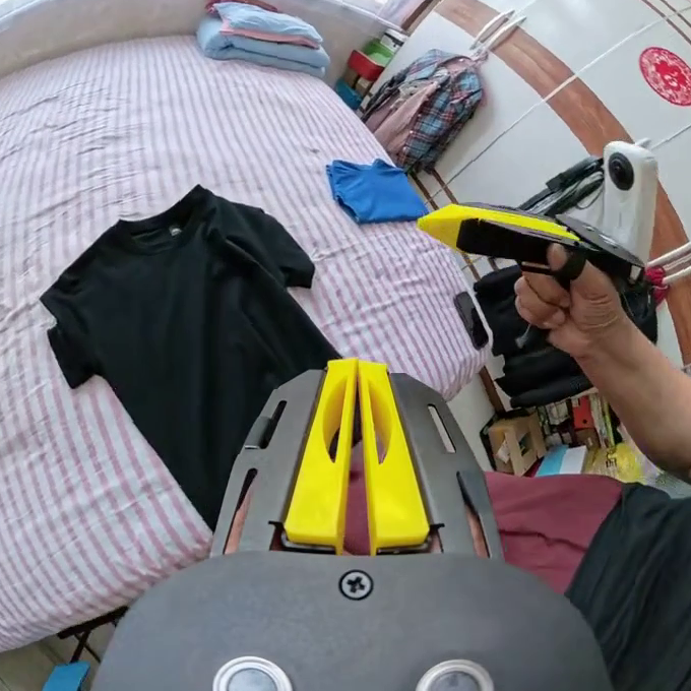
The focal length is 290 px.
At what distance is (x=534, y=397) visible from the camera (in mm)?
1580

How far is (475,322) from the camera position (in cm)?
112.8

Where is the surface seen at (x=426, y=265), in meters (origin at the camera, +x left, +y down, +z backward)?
(-0.314, -0.314, -1.079)

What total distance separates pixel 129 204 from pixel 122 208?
0.078ft

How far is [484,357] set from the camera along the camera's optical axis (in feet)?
3.721

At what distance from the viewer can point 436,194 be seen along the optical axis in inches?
76.22

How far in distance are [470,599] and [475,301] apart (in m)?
1.323

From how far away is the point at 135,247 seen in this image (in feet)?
1.929

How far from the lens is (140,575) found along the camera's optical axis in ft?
1.224

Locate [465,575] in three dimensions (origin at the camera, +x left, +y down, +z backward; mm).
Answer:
(-25, 47, -44)

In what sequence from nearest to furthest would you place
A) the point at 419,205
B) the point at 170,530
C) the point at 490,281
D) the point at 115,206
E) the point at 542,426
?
the point at 170,530 < the point at 115,206 < the point at 419,205 < the point at 490,281 < the point at 542,426

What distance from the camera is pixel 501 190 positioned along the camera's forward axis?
1582 mm

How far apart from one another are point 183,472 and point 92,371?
29.2 centimetres

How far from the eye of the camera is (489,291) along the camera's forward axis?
5.594 feet

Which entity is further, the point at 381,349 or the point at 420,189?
the point at 420,189

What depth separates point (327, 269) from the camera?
0.852 meters

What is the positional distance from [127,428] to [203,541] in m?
0.282

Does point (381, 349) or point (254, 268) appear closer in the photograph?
point (254, 268)

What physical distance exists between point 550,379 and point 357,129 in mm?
1803

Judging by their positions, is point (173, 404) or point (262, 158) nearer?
point (173, 404)

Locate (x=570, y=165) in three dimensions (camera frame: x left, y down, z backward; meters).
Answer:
(-1.299, -1.078, -1.175)

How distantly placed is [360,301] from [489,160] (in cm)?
158.4

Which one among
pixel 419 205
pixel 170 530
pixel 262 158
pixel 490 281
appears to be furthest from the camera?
pixel 490 281
